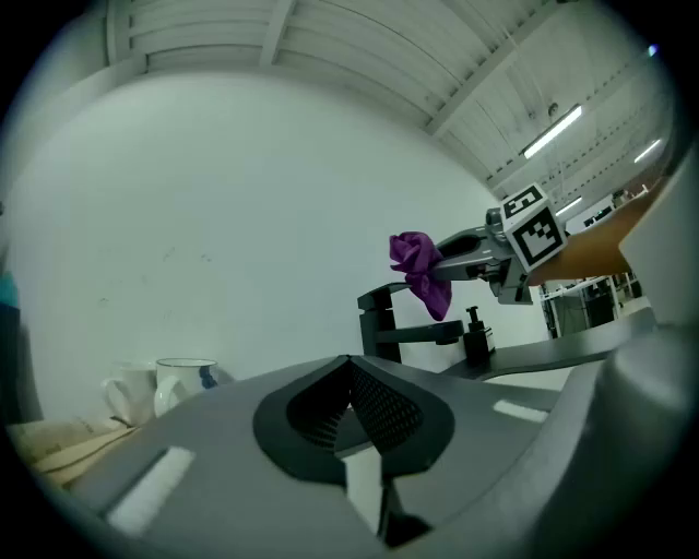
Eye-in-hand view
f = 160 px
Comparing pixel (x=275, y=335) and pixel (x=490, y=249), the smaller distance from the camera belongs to pixel (x=490, y=249).
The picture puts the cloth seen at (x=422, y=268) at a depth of 228 mm.
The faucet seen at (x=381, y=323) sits 247 mm from the camera.
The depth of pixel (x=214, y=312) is 203 mm.
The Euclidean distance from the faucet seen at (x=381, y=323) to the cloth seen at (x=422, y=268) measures 104 mm.
